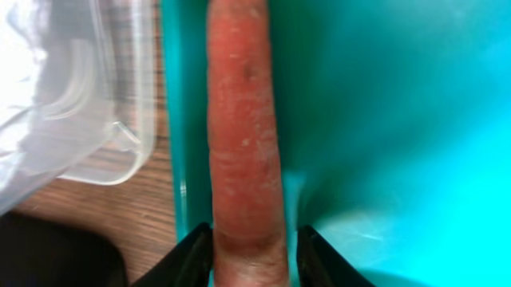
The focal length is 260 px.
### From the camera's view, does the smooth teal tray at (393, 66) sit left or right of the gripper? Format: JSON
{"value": "right"}

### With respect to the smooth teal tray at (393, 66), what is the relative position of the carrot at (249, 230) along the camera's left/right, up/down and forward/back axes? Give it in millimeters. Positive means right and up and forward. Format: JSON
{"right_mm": -39, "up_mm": -47, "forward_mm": 6}

